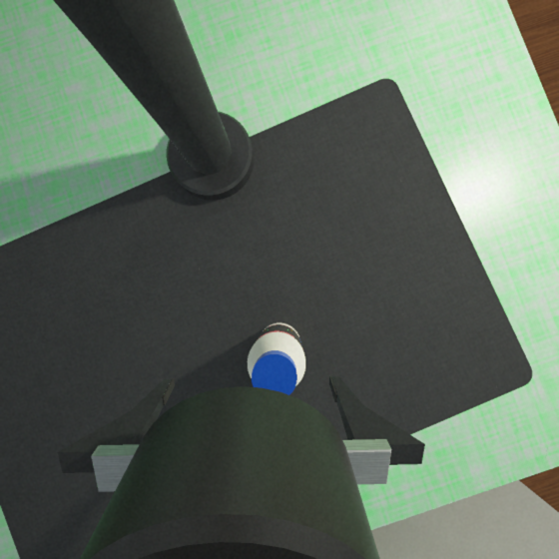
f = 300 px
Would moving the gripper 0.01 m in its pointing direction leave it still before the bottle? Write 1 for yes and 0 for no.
1

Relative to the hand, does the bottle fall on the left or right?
right

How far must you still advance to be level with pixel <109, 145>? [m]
0.215 m

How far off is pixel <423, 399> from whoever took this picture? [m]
0.309 m

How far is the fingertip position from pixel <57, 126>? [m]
0.365 m

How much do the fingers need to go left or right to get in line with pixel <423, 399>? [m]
right: 0.169 m

